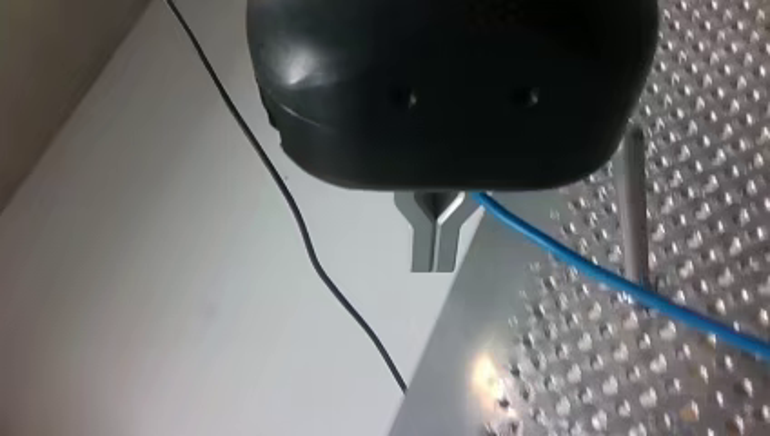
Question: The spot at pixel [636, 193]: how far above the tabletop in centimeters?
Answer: 11.6 cm

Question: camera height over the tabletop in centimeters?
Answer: 32.9 cm

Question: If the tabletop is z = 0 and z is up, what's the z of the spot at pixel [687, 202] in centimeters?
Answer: 0.0 cm

